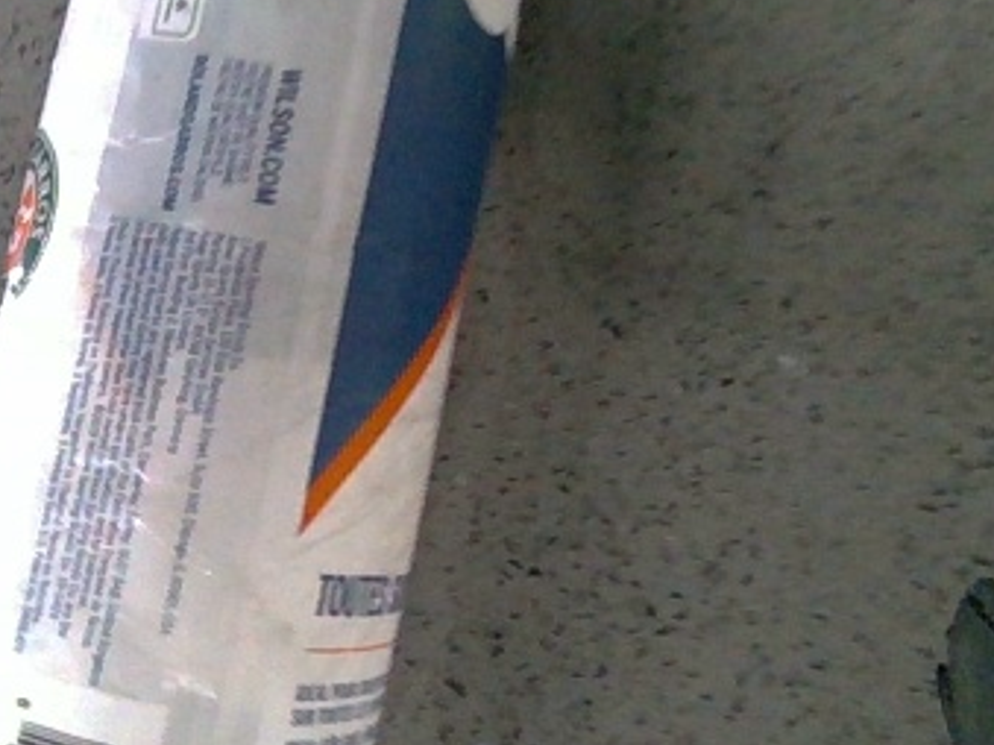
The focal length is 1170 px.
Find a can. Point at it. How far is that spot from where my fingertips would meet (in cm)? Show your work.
Where the fingertips would meet: at (433, 605), depth: about 10.0 cm
Can: at (218, 359), depth: about 15.5 cm
Ahead = object depth - fingertip depth = 15.5 - 10.0 = 5.5 cm
Right of the fingertips: about -2.4 cm
Down from the fingertips: about -2.0 cm
Total distance = sqrt(ahead^2 + right^2 + down^2) = sqrt(5.5^2 + (-2.4)^2 + (-2.0)^2) = 6.3 cm
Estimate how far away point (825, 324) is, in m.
0.205
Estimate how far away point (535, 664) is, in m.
0.209
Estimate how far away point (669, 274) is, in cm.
21.2
